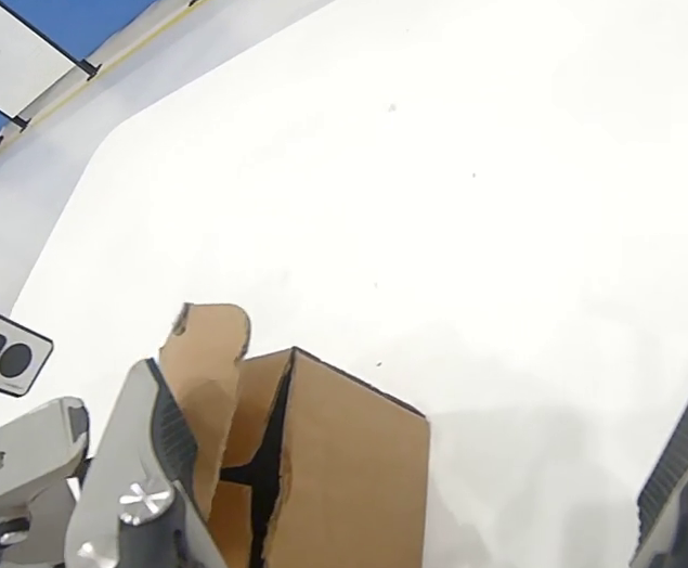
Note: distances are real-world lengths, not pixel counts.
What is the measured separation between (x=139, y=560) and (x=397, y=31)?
0.416 m

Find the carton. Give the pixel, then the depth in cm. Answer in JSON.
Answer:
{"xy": [339, 521], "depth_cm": 15.7}

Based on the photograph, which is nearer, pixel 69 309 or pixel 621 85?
pixel 621 85

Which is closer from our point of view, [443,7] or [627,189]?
[627,189]

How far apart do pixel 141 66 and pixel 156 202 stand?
12.450 ft

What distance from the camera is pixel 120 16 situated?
4.220 m

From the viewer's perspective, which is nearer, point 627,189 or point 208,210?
point 627,189

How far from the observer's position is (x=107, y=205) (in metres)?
0.609

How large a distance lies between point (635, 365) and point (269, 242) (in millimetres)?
253

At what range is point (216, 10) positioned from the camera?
3.474 meters

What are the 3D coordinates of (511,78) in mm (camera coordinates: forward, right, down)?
(302, 99, -117)

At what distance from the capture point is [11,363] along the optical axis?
275 millimetres

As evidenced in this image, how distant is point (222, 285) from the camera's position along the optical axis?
1.234 feet

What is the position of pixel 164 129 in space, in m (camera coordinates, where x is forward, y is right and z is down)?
(0.622, -0.192, -0.169)

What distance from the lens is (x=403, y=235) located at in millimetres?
288

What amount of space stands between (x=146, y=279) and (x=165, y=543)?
40.6cm

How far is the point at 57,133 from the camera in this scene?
14.148 feet

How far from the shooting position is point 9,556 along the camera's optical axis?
0.190 m
